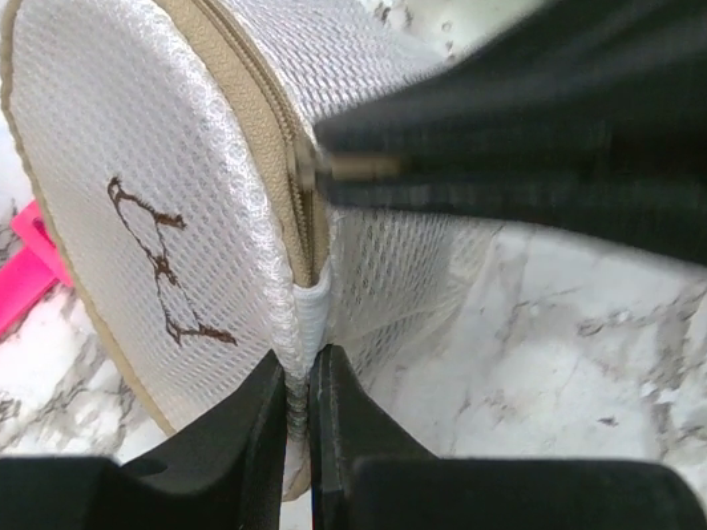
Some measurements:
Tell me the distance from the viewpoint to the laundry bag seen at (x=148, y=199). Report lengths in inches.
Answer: about 5.8 in
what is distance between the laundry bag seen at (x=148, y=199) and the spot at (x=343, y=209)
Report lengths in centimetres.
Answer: about 6.5 cm
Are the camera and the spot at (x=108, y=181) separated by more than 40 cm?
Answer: nope
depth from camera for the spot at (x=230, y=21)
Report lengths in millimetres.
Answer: about 118 mm
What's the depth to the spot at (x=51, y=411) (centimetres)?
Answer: about 28.5 cm
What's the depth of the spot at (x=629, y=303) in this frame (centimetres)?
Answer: about 30.1 cm
